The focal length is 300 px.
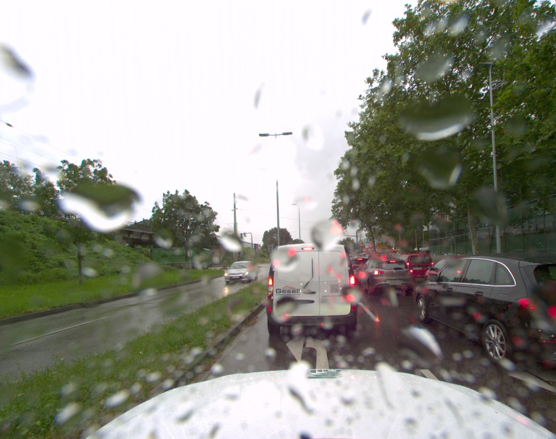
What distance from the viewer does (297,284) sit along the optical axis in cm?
551

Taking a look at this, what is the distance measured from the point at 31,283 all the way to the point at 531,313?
23.2 meters

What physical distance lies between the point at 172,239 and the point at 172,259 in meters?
21.7

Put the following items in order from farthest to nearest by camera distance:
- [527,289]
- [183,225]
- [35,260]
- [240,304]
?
[183,225] → [35,260] → [240,304] → [527,289]

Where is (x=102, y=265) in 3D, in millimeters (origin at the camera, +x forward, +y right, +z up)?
(27263, -14501, -3916)

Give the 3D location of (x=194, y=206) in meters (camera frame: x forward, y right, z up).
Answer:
(33.54, -8.51, 1.17)

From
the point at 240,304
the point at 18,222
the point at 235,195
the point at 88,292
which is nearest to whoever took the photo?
the point at 240,304

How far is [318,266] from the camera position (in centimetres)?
551

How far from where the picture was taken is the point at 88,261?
2657cm

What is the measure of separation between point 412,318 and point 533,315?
25.8 ft

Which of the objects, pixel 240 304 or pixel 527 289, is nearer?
pixel 527 289

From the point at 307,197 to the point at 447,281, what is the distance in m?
3.14

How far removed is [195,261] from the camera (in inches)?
2129

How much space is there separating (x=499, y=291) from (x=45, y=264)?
2687 centimetres

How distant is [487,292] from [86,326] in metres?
9.53

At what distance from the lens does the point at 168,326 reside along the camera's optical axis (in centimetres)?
566

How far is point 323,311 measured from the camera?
5.33 m

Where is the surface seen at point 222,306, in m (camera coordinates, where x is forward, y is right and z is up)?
(8.39, -1.47, -2.37)

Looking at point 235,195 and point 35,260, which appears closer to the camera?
point 35,260

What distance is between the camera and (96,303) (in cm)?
1396

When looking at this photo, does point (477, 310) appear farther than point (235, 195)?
No

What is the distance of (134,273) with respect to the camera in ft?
93.3

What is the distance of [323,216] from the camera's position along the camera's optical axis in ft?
18.2
